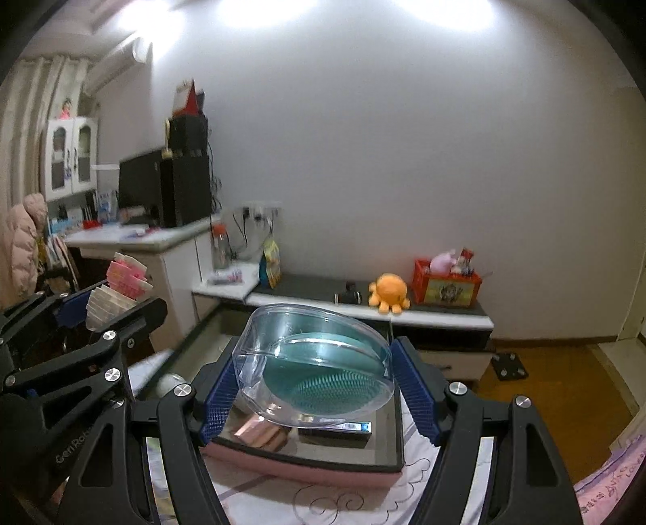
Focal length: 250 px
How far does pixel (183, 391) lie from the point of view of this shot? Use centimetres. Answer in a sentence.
It's about 7.0 centimeters away.
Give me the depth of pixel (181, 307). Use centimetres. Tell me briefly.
Estimated at 106.7 centimeters.
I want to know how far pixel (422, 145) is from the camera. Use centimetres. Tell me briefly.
Roughly 103.9 centimeters.
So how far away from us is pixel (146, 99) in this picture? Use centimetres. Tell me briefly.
113.1 centimeters or so.
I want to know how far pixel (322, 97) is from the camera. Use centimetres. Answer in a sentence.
It's 102.3 centimeters away.
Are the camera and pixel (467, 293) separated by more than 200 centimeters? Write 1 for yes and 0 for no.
0
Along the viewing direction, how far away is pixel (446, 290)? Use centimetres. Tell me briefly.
Depth: 108.4 centimeters.
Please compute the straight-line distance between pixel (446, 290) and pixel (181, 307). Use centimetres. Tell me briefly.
About 128.1 centimeters.
